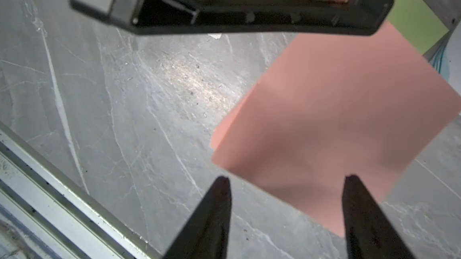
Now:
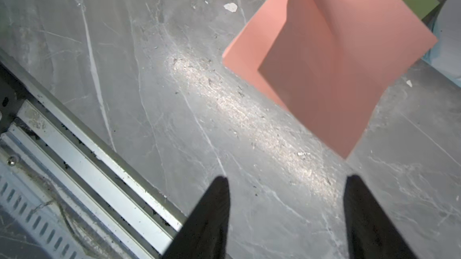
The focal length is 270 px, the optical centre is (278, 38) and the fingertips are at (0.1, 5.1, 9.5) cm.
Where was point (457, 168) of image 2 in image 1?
out of view
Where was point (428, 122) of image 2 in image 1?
[435, 159]
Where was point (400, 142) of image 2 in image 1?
[404, 182]
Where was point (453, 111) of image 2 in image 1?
out of view
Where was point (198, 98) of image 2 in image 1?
[180, 134]
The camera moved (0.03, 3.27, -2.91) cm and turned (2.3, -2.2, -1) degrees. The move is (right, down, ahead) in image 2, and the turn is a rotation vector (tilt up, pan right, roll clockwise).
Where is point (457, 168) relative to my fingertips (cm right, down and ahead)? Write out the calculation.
Match in image 1: out of view, so can't triangulate
Depth ≈ 23.1 cm
Right of the camera ≈ 15.3 cm
Down from the camera ≈ 10.4 cm
From the fingertips = (right, down, depth) - fingertips = (15.3, 10.4, 23.1) - (0.1, 5.1, 9.5) = (15.2, 5.3, 13.6) cm
Between the fingers? no
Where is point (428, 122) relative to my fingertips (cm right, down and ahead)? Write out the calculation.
Match in image 1: (435, 159)
Lens distortion: small
Without the rotation = (435, 159) rotated by (-2.3, 2.2, 1) degrees = (450, 178)
Parallax in y = 178 - 122 = 56 px
Pixels from centre = 178 - 38 = 140 px
Depth = (focal length * move down - pixels from centre * move ahead) / parallax = (270 * 3.27 - 140 * (-2.91)) / 56 = (882.9 - (-407.4)) / 56 = 1290.3 / 56 = 23.0 cm
Right of the camera ≈ 12.8 cm
Down from the camera ≈ 6.7 cm
From the fingertips = (right, down, depth) - fingertips = (12.8, 6.7, 23.0) - (0.1, 5.1, 9.5) = (12.7, 1.6, 13.5) cm
Between the fingers? no
